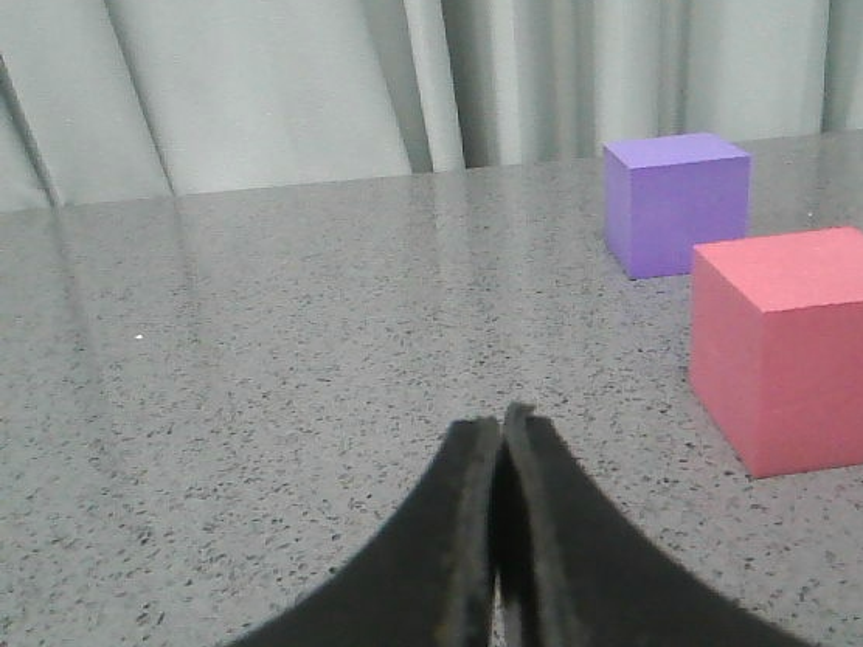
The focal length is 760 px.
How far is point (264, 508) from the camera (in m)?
0.25
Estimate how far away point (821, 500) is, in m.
0.23
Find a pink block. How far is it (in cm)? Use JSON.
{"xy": [823, 332], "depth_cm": 22.5}
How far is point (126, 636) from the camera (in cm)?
20.5
